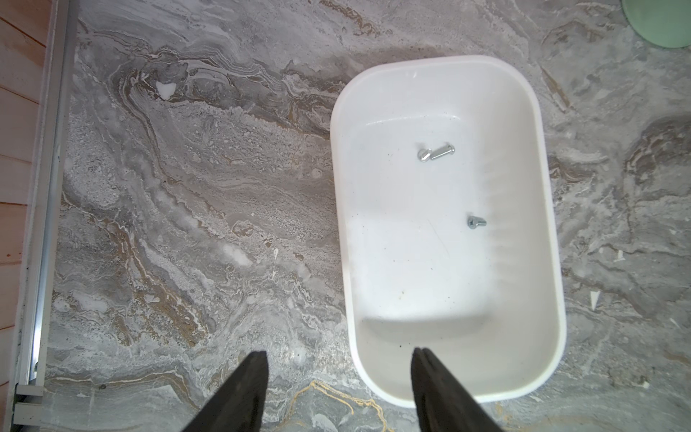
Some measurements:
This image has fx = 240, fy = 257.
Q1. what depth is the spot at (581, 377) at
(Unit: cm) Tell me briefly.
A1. Somewhere near 24 centimeters.

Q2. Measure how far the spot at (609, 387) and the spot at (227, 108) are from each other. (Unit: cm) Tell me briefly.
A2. I'd say 46 centimeters.

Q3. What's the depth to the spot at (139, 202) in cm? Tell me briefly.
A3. Estimated at 25 centimeters.

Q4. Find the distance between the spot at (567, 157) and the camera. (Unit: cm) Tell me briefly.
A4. It's 24 centimeters away.

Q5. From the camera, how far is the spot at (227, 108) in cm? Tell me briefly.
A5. It's roughly 25 centimeters from the lens.

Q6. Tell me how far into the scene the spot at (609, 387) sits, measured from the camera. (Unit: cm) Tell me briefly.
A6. Looks like 24 centimeters.

